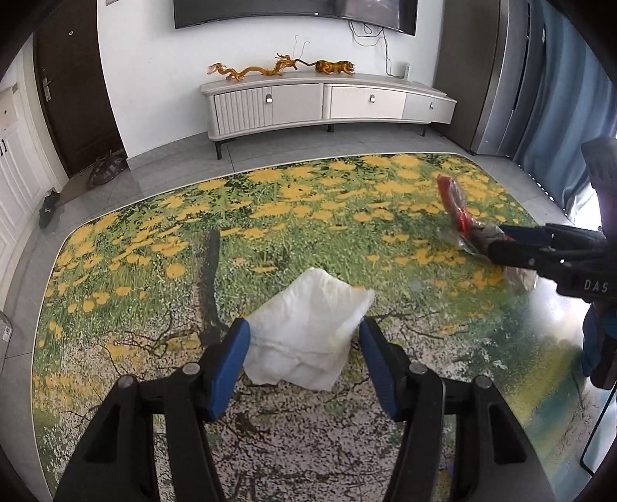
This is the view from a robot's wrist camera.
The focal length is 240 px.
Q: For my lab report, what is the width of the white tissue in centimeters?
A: 5.5 cm.
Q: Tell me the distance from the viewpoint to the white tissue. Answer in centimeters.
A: 12.1 cm.
